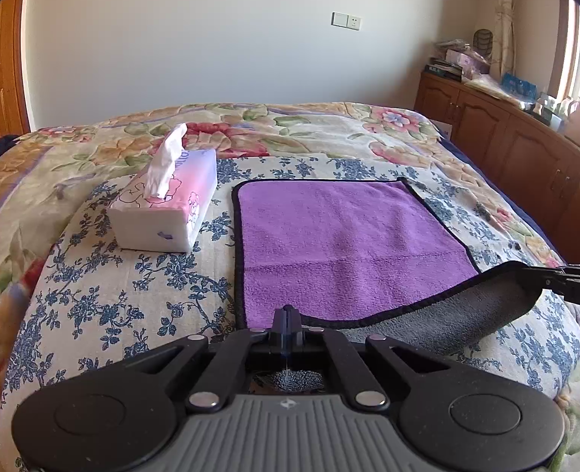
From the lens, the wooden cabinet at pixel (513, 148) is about 93 centimeters away.
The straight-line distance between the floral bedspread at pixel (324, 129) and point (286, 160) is 29 centimeters.
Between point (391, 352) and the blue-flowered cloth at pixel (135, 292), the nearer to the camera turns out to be point (391, 352).
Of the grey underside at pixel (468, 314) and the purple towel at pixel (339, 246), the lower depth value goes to the grey underside.
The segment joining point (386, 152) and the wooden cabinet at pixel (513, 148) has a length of 87 centimeters.
